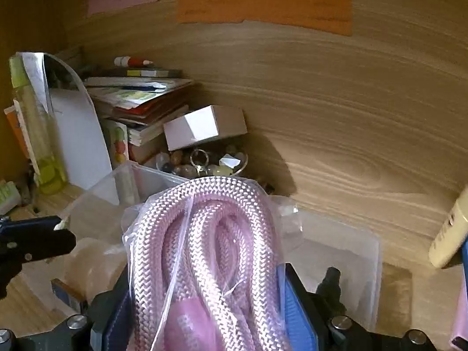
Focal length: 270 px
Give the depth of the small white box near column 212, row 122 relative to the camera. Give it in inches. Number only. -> 10.6
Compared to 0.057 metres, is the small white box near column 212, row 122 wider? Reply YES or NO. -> NO
